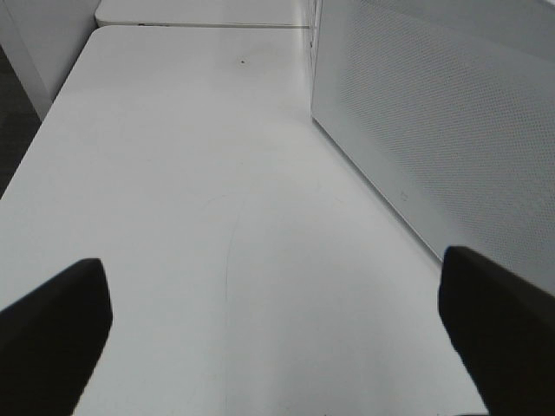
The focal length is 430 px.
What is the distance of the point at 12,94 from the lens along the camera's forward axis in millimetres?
1676

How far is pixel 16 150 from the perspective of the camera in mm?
1476

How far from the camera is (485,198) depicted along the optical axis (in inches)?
13.17

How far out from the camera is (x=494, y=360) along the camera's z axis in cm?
9.8

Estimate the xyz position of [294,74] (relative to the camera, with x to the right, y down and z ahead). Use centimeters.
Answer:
(2.7, -16.9, 63.0)

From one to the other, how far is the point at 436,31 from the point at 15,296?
16.58 inches

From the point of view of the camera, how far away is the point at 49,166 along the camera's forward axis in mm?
501

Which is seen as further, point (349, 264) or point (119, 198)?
point (119, 198)

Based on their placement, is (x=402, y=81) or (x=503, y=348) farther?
(x=402, y=81)

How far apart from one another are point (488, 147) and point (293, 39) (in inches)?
17.83

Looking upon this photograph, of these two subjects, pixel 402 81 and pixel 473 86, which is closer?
pixel 473 86

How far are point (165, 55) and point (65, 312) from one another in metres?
0.62

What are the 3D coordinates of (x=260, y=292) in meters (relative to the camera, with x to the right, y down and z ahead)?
(-0.014, 0.096, 0.397)

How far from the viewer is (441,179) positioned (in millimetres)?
372

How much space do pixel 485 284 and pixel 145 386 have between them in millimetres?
316

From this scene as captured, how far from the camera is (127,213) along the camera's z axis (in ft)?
1.50

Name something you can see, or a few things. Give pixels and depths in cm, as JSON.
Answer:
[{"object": "white table", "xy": [218, 173], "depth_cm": 49.6}, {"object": "perforated microwave side wall", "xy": [434, 113], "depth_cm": 35.2}]

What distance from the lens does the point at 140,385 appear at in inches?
13.49
